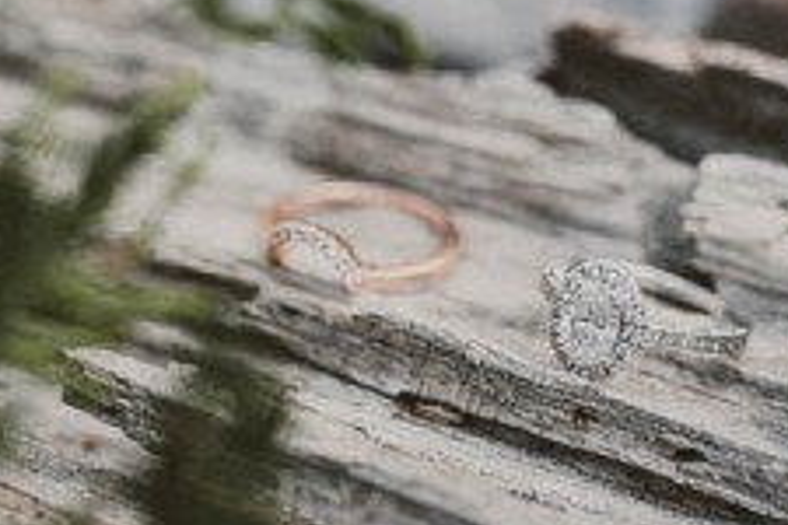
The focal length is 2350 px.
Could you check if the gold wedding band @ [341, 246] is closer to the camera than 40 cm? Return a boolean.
true
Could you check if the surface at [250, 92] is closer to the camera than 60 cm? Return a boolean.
true
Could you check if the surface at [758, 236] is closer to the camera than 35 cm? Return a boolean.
true
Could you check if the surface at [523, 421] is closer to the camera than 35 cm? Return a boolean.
true
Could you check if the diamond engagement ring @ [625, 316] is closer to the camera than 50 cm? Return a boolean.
true
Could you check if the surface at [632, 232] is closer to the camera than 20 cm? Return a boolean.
false
